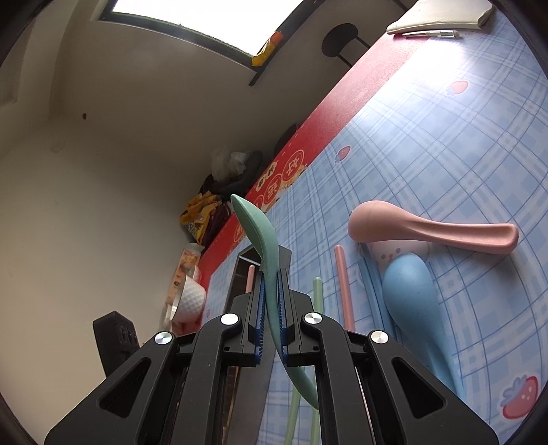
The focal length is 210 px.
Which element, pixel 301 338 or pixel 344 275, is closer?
pixel 301 338

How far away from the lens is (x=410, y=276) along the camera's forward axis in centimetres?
10.4

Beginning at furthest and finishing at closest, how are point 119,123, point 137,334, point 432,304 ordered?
point 119,123, point 137,334, point 432,304

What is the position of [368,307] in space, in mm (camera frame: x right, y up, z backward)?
(74, -60, -139)

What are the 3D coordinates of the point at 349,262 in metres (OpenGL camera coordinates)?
(0.071, -0.031, -0.179)

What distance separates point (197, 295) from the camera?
0.54 meters

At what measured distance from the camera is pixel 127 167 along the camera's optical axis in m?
1.13

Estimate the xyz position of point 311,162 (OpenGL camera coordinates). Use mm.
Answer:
(70, 110, -342)

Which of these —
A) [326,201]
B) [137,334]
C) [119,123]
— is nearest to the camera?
[326,201]

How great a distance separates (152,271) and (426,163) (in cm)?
105.8

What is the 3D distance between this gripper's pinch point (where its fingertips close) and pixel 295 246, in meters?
0.15

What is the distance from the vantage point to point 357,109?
10.74 inches

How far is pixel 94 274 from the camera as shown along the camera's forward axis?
681 mm

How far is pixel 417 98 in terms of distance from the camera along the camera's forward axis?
0.16 metres

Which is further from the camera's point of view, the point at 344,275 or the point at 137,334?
the point at 137,334

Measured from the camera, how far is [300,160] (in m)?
0.39

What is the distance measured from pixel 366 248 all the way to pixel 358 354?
0.374ft

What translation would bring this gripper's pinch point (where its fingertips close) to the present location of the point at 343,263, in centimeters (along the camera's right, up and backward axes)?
(6.4, 0.5, -5.0)

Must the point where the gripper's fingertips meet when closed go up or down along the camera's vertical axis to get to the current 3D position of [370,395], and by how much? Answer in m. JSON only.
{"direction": "down", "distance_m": 0.021}

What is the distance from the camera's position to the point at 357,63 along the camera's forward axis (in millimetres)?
337

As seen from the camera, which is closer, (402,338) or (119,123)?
(402,338)

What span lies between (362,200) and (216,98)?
1.18 meters

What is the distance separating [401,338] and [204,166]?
143.8 centimetres

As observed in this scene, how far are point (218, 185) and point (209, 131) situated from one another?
0.37 meters

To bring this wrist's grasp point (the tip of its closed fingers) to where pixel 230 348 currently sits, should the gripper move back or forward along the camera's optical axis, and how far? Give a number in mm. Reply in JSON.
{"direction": "back", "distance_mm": 64}

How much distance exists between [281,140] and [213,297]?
956 millimetres

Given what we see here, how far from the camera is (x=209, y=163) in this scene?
1.33m
